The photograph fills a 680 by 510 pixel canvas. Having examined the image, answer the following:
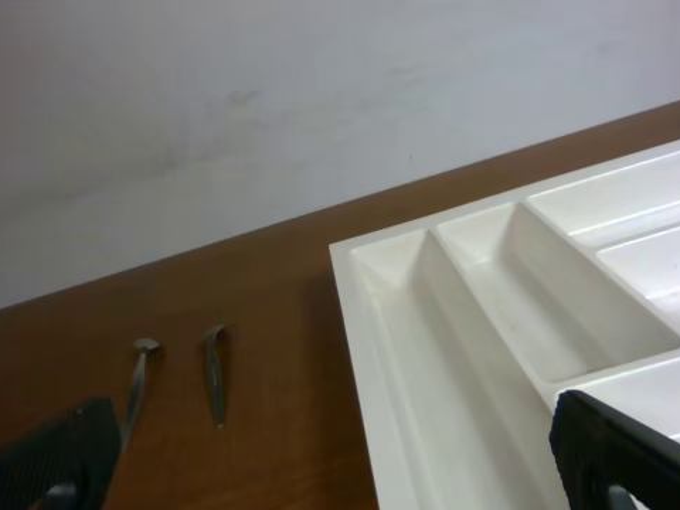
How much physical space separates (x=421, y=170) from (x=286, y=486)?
45.3 centimetres

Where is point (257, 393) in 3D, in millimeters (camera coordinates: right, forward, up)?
(-67, 372, -112)

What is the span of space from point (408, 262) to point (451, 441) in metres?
0.173

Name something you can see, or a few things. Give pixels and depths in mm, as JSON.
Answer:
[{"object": "container", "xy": [522, 326], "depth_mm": 351}]

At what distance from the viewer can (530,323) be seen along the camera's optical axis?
35.0 cm

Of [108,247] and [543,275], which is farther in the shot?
[108,247]

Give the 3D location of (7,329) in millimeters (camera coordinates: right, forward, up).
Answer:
(-433, 593, -97)

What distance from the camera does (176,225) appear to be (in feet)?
2.074

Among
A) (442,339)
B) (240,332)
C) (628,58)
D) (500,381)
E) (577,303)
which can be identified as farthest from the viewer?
(628,58)

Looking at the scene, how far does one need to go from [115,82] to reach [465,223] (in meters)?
0.440

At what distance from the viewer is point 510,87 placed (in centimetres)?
59.2

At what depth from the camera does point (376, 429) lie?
9.58 inches

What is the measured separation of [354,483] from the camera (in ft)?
0.922

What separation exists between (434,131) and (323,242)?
21.3 cm

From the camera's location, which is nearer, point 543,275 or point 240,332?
point 543,275

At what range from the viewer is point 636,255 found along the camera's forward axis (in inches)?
12.81

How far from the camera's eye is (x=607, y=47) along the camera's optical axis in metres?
0.580

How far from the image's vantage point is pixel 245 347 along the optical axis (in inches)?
16.85
